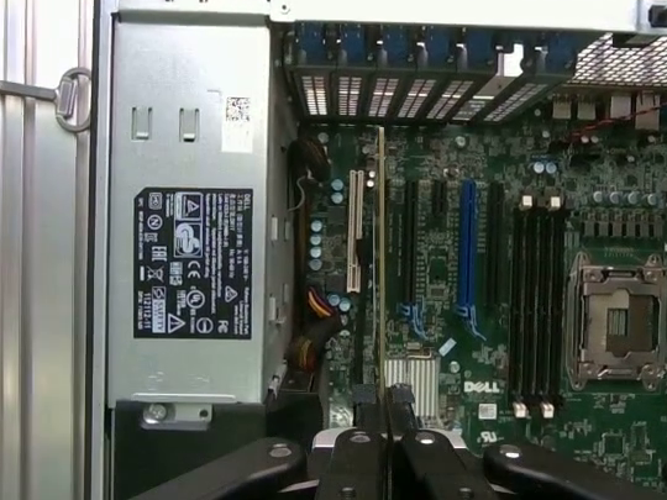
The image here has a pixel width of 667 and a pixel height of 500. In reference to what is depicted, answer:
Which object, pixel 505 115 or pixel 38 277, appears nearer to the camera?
pixel 505 115

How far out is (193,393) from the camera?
0.21 m

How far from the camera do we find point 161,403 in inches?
8.44

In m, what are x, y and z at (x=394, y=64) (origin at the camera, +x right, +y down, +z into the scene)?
(0.031, -0.094, 0.244)

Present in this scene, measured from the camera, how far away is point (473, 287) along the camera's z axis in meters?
0.35

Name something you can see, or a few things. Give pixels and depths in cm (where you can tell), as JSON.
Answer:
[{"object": "processor socket", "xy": [615, 317], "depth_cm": 35.4}, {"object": "ram", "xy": [383, 261]}]

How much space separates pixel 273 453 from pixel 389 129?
292 mm

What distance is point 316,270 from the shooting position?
0.36 metres

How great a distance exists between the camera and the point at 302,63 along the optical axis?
245 mm

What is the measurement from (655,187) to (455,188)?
0.501ft

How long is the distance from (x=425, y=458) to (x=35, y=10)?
1.409 feet

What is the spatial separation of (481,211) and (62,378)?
13.41 inches

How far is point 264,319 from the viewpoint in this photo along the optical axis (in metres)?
0.22

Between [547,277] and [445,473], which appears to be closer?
[445,473]

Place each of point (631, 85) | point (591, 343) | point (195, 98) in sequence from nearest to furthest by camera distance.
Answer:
1. point (195, 98)
2. point (631, 85)
3. point (591, 343)

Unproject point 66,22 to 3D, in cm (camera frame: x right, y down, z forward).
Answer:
(-20.3, -17.3, 37.1)

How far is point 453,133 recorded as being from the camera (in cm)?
35.4

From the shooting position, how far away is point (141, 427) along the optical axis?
0.21 metres
